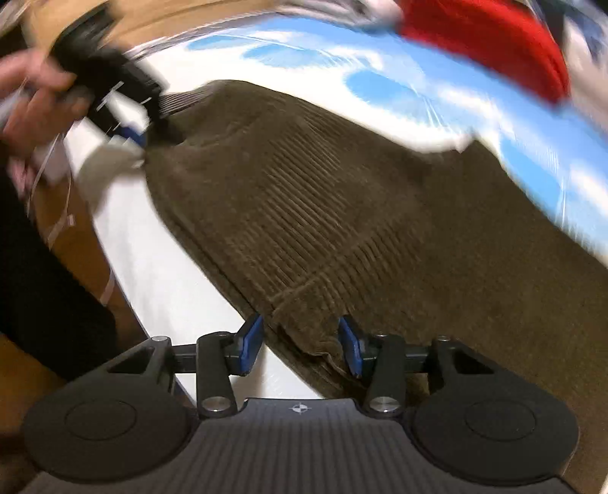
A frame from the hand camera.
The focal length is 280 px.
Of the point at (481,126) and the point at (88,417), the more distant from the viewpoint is the point at (481,126).
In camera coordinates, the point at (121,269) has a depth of 20.7 cm.
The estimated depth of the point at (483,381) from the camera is 6.0 cm.
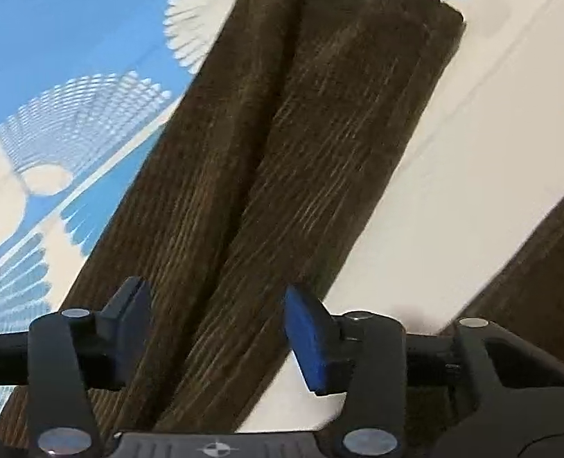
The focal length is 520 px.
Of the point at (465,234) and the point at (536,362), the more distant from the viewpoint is the point at (465,234).
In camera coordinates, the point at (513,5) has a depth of 29.1 cm.
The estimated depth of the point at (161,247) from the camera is 29.6 cm.
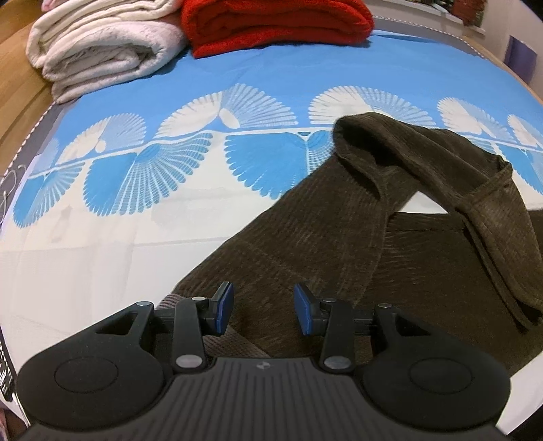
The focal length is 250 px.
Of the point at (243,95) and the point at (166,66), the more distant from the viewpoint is the point at (166,66).
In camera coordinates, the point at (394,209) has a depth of 29.5 cm.
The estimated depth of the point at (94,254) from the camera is 32.6 cm.
